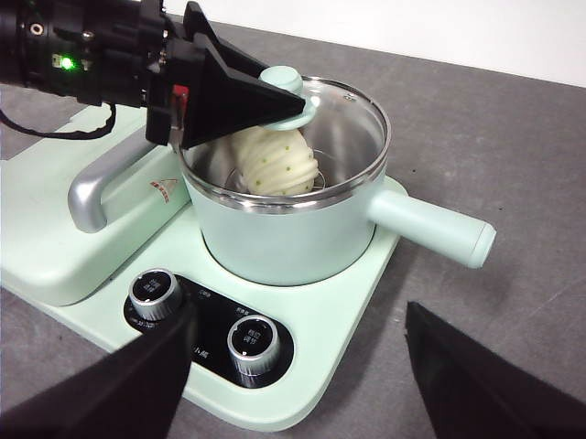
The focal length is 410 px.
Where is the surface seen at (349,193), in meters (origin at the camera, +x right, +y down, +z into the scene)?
(0.032, -0.016, 0.267)

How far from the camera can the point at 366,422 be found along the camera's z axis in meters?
0.298

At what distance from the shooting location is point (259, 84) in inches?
10.32

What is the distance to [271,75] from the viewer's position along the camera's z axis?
27.8 centimetres

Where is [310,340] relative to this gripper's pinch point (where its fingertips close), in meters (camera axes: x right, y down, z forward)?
(0.006, 0.055, 0.161)

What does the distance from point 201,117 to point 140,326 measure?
15.4 centimetres

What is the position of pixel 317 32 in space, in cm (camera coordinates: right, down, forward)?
(3.2, -34.5, 76.8)

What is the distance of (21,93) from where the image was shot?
65.4 cm

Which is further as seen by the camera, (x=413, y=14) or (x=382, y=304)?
(x=413, y=14)

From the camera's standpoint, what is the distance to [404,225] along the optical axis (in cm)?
28.2

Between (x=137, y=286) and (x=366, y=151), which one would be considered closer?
(x=137, y=286)

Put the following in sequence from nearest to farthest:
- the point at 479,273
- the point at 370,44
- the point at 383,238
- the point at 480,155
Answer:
1. the point at 383,238
2. the point at 479,273
3. the point at 480,155
4. the point at 370,44

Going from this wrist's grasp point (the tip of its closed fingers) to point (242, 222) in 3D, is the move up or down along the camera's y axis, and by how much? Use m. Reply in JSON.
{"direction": "up", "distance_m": 0.027}

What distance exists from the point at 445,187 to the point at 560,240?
12.5 cm

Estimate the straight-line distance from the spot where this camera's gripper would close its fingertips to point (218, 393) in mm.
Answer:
167

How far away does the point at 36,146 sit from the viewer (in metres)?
0.397

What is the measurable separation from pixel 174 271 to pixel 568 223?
0.391 metres

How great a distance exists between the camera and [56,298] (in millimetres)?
300

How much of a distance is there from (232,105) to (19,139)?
450 millimetres

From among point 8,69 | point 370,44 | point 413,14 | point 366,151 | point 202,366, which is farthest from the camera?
point 370,44

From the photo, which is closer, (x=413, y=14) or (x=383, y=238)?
(x=383, y=238)

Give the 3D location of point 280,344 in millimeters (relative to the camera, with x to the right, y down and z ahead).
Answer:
(-13, 85, 279)

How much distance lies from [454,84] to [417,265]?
36.9 cm

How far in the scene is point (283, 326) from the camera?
0.289m

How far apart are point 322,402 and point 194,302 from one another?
12.2cm

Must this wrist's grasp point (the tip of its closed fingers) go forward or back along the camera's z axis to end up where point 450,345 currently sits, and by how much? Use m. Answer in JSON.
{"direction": "back", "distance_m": 0.030}

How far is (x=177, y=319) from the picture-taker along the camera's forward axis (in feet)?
0.354
